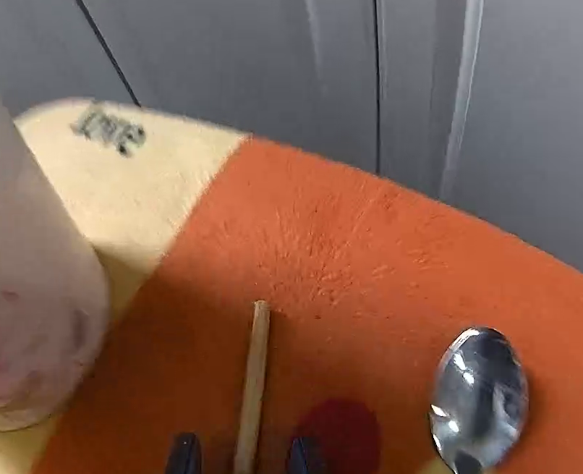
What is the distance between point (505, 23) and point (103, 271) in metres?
0.370

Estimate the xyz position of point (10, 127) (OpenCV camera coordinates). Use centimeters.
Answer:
(-7.5, -3.5, 10.4)

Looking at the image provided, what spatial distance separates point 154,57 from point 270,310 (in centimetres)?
60.6

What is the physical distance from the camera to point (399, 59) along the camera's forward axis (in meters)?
0.430

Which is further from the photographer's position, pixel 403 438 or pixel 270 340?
pixel 270 340

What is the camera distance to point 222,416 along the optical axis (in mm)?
131

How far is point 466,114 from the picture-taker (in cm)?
43.8

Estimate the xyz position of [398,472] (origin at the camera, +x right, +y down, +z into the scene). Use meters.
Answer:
(0.033, 0.067, 0.115)

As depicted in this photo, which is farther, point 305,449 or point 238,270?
point 238,270

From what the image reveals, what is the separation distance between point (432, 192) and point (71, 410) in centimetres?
52.6

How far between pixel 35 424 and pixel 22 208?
8.8 cm

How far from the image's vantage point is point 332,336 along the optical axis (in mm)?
141

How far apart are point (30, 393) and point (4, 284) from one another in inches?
1.83

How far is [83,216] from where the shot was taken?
18.7 cm

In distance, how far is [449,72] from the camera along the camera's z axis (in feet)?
1.336

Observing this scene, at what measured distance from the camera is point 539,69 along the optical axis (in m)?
0.340

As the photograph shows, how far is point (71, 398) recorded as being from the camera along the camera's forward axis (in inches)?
5.53

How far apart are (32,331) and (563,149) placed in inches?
18.24

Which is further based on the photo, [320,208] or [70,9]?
[70,9]

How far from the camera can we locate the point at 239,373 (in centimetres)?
13.8

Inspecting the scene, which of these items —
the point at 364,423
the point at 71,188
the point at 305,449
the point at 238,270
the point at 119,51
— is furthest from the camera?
the point at 119,51

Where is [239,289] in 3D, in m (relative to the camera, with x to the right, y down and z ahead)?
(-0.018, 0.018, 0.155)

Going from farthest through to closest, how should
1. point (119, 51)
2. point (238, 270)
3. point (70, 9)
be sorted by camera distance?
point (119, 51)
point (70, 9)
point (238, 270)
